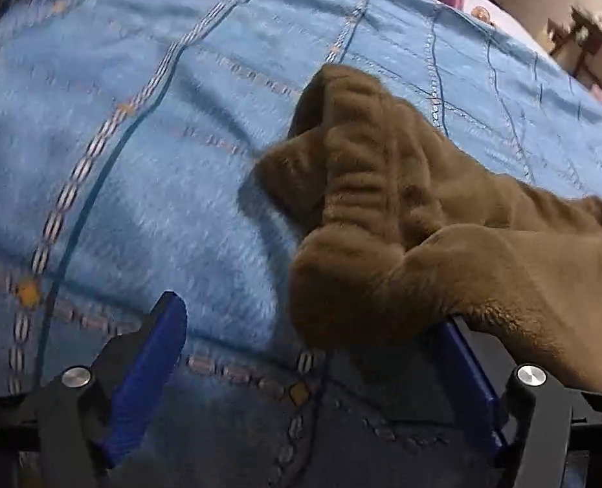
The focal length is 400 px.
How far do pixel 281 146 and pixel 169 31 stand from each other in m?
0.193

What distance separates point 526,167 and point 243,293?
0.418m

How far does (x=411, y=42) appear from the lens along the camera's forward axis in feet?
1.784

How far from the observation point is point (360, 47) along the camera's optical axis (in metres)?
0.447

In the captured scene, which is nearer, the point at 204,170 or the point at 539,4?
the point at 204,170

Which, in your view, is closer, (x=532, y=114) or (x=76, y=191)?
(x=76, y=191)

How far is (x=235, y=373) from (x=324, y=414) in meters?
0.047

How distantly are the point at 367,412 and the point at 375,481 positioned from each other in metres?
0.037

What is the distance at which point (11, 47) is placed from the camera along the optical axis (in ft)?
0.663

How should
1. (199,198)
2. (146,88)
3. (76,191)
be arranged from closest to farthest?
(76,191)
(199,198)
(146,88)

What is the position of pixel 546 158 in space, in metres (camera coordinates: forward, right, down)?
(0.486, 0.353, -0.113)

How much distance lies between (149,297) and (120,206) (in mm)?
45

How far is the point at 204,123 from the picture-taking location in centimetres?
24.7

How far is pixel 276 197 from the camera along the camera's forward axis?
220 mm

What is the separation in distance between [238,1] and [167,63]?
0.170m

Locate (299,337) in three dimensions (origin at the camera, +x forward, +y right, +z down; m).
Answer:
(0.183, -0.001, 0.044)

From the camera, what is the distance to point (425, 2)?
63.9 cm

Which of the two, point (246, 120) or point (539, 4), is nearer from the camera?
point (246, 120)

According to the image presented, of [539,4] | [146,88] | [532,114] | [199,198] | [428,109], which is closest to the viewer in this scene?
[199,198]

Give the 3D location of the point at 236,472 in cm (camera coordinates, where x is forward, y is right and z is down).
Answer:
(15.1, -2.7, 10.0)

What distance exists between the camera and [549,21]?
3117 mm

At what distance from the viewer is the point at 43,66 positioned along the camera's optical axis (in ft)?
0.672

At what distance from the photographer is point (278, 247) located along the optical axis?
204 millimetres
